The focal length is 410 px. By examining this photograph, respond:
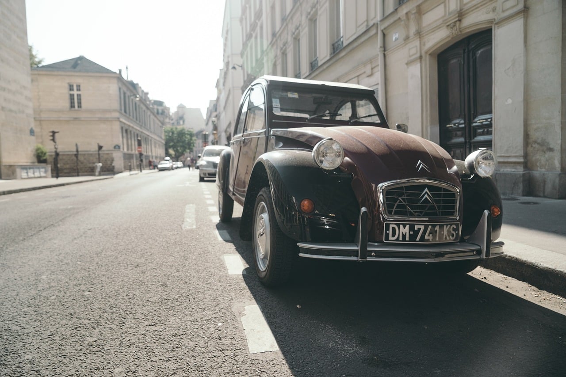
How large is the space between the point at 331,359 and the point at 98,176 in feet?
110

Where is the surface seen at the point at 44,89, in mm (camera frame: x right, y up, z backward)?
(-25718, 10678, -43719)

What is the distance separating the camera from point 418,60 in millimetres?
10562

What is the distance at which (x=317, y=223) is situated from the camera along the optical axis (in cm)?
268

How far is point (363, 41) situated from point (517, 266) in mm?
11445

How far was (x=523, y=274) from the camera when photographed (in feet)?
11.1

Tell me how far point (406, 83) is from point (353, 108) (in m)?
7.53

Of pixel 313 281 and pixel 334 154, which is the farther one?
pixel 313 281

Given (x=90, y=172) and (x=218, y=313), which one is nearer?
(x=218, y=313)

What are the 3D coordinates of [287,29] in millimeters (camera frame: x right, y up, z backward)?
(264, 9053, -23062)

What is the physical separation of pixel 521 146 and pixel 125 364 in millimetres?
7661

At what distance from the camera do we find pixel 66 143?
44812 millimetres

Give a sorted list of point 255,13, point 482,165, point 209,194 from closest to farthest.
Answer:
point 482,165
point 209,194
point 255,13

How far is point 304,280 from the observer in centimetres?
340

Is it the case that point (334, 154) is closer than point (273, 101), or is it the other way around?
point (334, 154)

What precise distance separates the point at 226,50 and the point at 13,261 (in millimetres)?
65943

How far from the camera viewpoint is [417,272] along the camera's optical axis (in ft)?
12.1

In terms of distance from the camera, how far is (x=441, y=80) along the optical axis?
10.3m

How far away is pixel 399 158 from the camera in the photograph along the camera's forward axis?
280 centimetres

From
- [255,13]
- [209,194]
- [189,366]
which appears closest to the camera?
[189,366]

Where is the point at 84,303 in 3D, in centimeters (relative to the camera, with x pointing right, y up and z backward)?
(-145, -84, -296)

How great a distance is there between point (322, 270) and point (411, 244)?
128 centimetres

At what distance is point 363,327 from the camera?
8.12 ft
